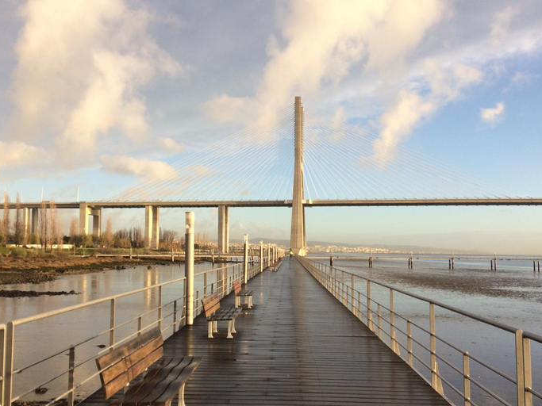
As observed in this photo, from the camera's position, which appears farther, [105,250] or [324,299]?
[105,250]

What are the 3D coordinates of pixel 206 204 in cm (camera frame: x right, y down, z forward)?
(-972, 19, 6974)

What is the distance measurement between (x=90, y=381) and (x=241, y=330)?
3.93 metres

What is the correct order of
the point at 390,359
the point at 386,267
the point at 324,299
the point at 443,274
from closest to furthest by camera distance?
the point at 390,359, the point at 324,299, the point at 443,274, the point at 386,267

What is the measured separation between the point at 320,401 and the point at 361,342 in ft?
9.91

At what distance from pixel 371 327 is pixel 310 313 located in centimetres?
225

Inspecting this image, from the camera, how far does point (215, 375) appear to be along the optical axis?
5116 millimetres

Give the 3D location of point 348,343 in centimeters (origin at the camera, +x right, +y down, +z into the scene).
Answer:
(118, 214, 699)

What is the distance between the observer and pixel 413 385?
4.79 m

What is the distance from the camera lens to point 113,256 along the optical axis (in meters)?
74.2

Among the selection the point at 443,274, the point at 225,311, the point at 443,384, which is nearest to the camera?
the point at 225,311

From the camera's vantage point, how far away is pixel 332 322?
909 cm

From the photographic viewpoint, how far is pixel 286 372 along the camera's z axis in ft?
17.4

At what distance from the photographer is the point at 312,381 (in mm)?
4922

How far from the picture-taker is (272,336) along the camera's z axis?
755 centimetres

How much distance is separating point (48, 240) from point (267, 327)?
224ft

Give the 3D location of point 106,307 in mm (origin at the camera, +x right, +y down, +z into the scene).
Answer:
(-7547, 4798, 21180)

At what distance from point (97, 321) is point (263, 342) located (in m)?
12.2

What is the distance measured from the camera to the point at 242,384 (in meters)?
4.79

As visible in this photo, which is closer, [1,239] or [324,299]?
[324,299]

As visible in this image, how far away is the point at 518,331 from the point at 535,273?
71360 mm

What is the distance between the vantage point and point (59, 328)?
612 inches
